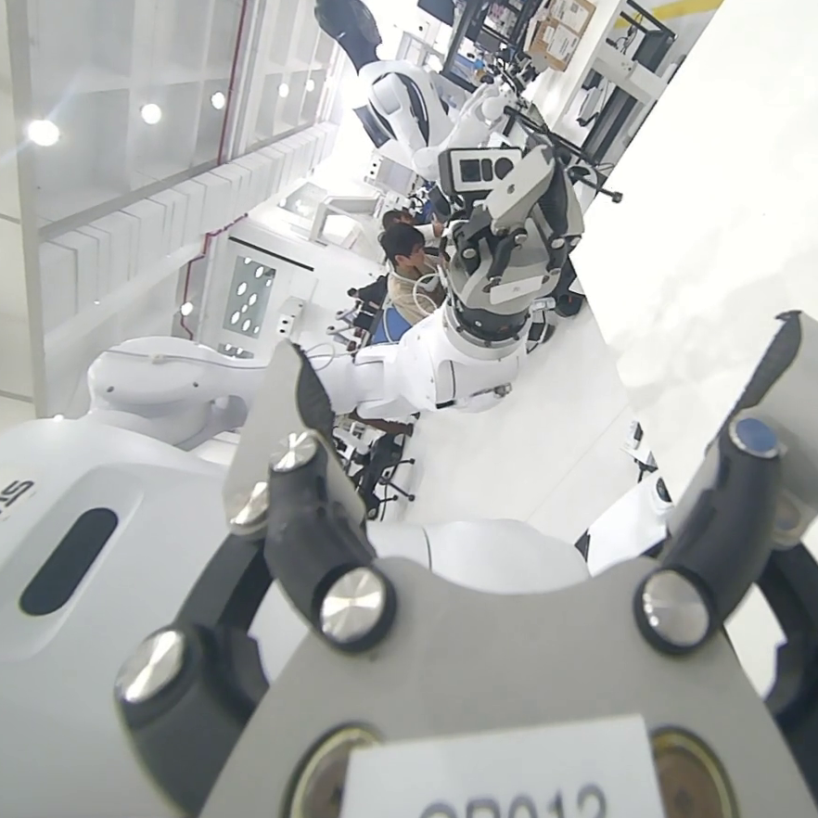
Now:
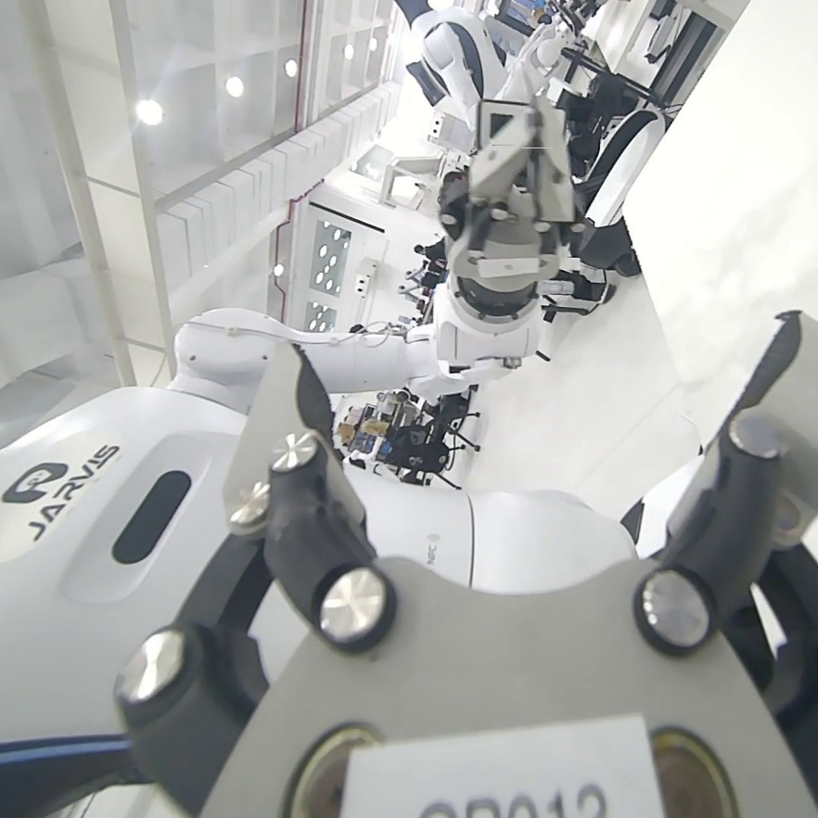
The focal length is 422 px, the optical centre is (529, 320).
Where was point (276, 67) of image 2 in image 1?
[201, 98]
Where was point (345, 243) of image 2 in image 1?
[268, 281]
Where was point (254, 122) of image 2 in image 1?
[171, 152]
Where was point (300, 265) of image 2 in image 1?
[213, 304]
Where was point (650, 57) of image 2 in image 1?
[581, 121]
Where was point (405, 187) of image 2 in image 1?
[339, 226]
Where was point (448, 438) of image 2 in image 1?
[379, 488]
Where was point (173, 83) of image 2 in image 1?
[77, 104]
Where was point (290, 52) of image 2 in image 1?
[218, 85]
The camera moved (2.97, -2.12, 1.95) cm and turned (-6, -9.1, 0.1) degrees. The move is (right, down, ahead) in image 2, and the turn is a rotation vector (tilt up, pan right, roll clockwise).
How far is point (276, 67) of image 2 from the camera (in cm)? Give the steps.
In image 1: (201, 98)
Lens distortion: too large to triangulate
Estimated depth: about 467.0 cm
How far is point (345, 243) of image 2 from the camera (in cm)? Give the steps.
In image 1: (268, 281)
Lens distortion: small
With the camera's turn undone = (268, 281) rotated by (6, 9.1, -0.1) degrees = (350, 241)
Parallax in x = 350 - 345 = 5 px, too small to triangulate
Estimated depth: about 534.0 cm
